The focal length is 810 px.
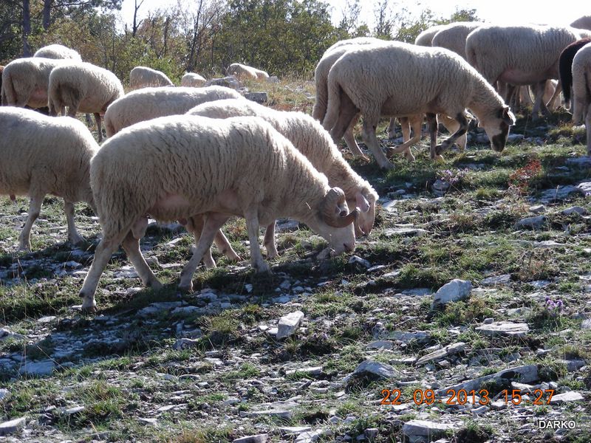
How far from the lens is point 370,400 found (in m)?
5.18

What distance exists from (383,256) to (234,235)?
2194 mm

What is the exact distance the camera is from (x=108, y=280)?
333 inches

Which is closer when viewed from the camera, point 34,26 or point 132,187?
point 132,187

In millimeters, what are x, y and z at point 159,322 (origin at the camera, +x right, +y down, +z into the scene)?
(-1192, 882, 7090)

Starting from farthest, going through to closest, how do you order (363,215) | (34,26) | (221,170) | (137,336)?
(34,26) > (363,215) > (221,170) > (137,336)

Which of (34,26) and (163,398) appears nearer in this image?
(163,398)

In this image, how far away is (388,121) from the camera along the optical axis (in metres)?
16.8

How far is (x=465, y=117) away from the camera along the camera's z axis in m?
13.0

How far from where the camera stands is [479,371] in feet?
17.6

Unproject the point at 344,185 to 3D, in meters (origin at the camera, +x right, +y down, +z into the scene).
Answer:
(0.62, -0.45, 10.18)

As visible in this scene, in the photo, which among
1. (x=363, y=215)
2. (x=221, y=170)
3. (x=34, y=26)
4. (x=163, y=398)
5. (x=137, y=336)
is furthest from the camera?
(x=34, y=26)

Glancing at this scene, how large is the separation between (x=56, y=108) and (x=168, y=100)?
15.0ft

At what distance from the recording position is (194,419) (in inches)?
204

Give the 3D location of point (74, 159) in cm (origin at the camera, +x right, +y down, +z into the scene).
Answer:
(-266, -75, 973)

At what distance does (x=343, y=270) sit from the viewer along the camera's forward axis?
8.23 metres

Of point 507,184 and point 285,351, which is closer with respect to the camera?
point 285,351

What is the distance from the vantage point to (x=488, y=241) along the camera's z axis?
8.50 m

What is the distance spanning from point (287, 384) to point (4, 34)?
30583 mm

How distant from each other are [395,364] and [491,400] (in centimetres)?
92

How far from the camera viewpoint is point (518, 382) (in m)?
5.09

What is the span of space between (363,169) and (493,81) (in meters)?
4.71

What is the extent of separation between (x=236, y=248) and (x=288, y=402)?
4295 mm
